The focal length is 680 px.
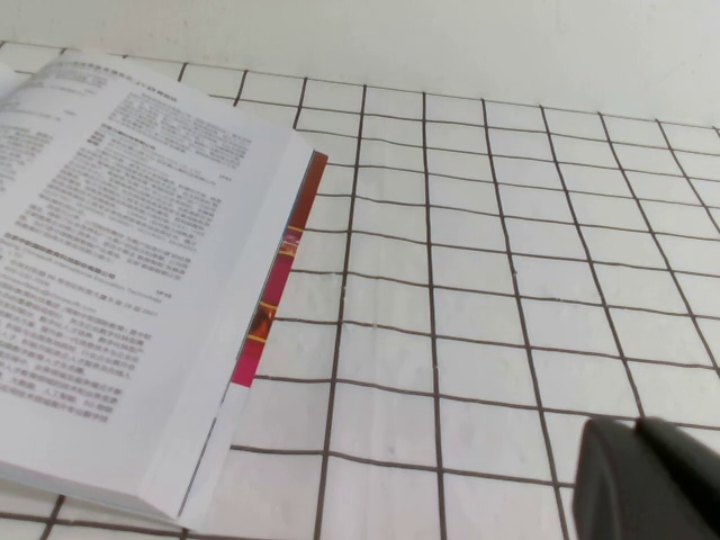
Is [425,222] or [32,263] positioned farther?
[425,222]

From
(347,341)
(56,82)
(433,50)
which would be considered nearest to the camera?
(347,341)

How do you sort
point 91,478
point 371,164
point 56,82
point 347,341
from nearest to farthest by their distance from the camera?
1. point 91,478
2. point 347,341
3. point 56,82
4. point 371,164

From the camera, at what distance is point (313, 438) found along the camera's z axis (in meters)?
0.30

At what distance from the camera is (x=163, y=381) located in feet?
0.98

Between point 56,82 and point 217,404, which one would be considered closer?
point 217,404

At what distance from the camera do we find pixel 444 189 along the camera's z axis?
0.46 metres

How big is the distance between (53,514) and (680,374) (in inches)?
11.91

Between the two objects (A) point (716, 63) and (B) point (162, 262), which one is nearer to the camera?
(B) point (162, 262)

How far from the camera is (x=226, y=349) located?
0.32 m

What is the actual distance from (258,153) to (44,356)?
0.21 meters

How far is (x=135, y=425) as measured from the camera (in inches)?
11.06

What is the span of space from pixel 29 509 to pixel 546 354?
0.25 m

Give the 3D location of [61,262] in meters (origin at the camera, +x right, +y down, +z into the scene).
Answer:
(-0.138, -0.010, 0.320)

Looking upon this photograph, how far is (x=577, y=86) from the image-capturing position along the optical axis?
0.56 meters

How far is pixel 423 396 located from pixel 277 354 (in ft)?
0.24

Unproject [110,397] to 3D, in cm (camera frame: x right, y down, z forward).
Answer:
(-10.4, 4.8, 29.0)

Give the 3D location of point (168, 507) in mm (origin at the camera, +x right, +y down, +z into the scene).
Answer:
(-72, 84, 259)

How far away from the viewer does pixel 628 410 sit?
0.34m

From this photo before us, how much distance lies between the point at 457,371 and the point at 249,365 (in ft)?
0.34

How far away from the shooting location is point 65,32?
1.783ft

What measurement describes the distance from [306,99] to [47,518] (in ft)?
1.21

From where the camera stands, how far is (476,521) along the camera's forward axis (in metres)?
0.28
